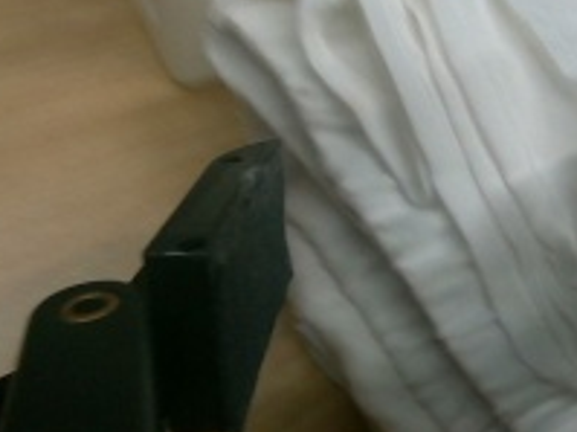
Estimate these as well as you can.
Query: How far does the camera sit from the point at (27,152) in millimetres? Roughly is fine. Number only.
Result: 175
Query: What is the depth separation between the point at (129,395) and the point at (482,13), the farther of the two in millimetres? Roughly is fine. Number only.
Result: 45
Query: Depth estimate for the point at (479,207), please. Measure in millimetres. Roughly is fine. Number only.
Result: 95
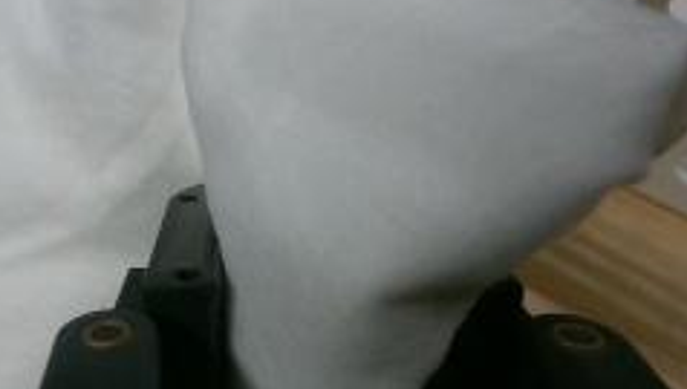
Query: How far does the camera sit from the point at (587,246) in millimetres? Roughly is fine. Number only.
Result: 190
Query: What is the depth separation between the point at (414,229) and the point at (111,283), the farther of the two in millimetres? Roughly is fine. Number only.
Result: 30
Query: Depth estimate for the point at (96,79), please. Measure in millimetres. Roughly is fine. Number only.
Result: 99
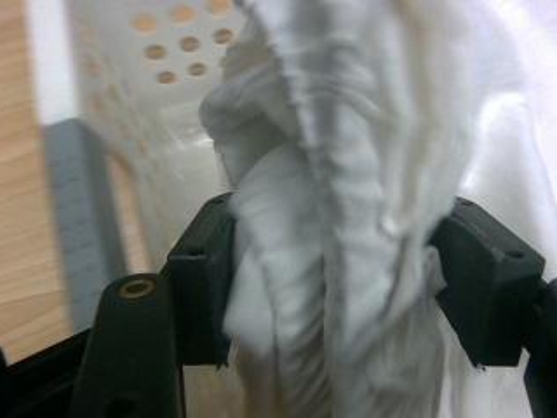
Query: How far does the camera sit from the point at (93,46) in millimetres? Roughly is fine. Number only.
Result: 135
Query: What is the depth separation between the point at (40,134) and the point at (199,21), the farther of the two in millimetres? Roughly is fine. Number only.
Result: 57
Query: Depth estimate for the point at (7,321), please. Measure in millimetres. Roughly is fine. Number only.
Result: 169
